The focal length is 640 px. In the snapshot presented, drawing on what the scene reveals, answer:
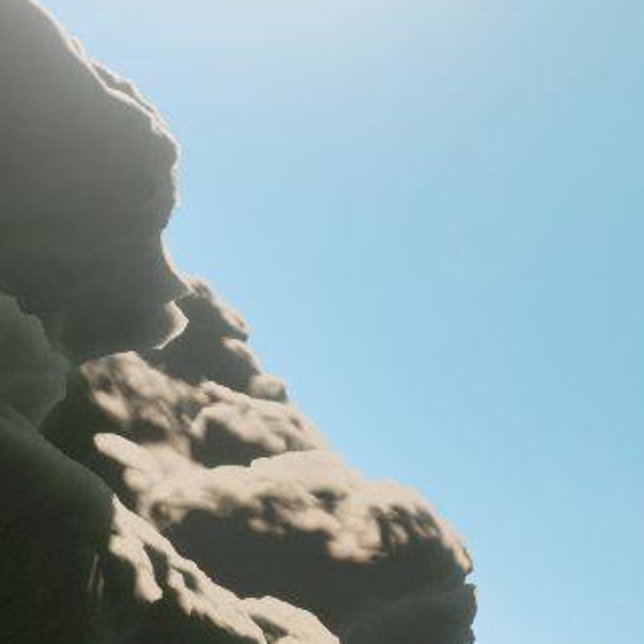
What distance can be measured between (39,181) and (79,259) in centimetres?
895

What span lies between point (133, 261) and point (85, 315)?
23.2 ft

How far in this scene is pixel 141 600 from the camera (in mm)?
31668

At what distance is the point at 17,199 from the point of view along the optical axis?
143 feet

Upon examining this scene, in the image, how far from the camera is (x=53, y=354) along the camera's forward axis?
36732 mm

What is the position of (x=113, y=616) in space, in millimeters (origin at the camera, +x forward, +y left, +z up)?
(30898, 10566, -14740)

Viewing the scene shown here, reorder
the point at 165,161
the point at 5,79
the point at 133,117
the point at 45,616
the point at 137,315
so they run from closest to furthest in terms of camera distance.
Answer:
1. the point at 45,616
2. the point at 5,79
3. the point at 133,117
4. the point at 165,161
5. the point at 137,315

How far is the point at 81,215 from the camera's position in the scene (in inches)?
1903

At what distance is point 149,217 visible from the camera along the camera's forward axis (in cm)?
5581

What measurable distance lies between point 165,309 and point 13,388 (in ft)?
88.2

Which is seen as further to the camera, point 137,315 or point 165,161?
point 137,315

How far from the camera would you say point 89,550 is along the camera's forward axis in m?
29.5

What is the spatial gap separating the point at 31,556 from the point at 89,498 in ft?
15.6

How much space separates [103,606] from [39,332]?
14.9 metres

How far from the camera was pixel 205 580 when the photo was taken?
132 feet

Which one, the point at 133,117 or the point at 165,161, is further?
the point at 165,161

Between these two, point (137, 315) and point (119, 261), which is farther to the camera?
point (137, 315)

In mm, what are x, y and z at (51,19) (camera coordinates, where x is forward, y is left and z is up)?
(43507, 19644, 21854)

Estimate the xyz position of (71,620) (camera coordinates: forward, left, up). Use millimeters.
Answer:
(28710, 11880, -14040)

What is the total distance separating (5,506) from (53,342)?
19320 millimetres

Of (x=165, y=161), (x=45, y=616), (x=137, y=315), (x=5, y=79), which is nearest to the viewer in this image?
(x=45, y=616)

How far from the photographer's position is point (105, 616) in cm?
2977

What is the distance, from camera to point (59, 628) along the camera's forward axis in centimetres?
2819
